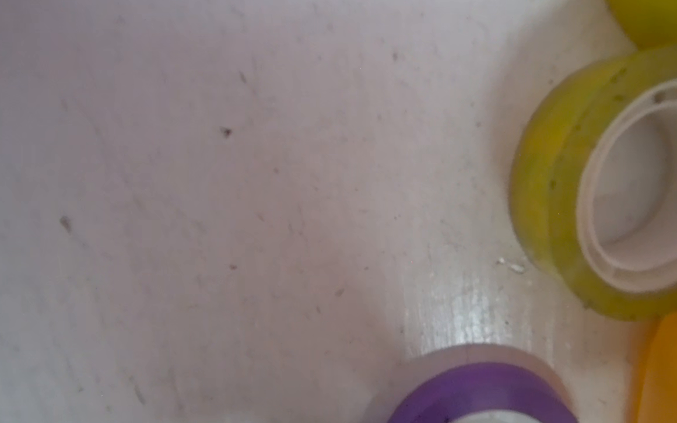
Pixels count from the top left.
**Question:** From the camera's point of view, is the point at (580, 348) more than 4.1 cm away? (Y/N)
**Answer:** Y

**Question:** Depth reading at the point at (218, 53)? Answer in a sentence.
**Answer:** The point at (218, 53) sits about 7.7 cm away.

**Question:** Looking at this photo, what's the depth of the point at (263, 280)? Answer in a sentence.
**Answer:** That's 8.6 cm.

**Question:** What depth does the camera see the point at (602, 114) at? Tell me briefly.
**Answer:** Depth: 6.0 cm.

**Question:** Estimate the real-world distance between the point at (288, 153) and the point at (602, 114). Tell me briefly.
**Answer:** About 5.6 cm apart.

**Question:** I'd like the distance from the camera to the point at (478, 408). Answer in a sentence.
**Answer:** Its depth is about 8.3 cm.

**Question:** For this image, determine the depth of the point at (288, 153). Answer in a sentence.
**Answer:** The point at (288, 153) sits about 8.0 cm away.

**Question:** Please tell me the depth of the point at (17, 4) as seen from the camera. Tell me briefly.
**Answer:** Close to 7.7 cm.

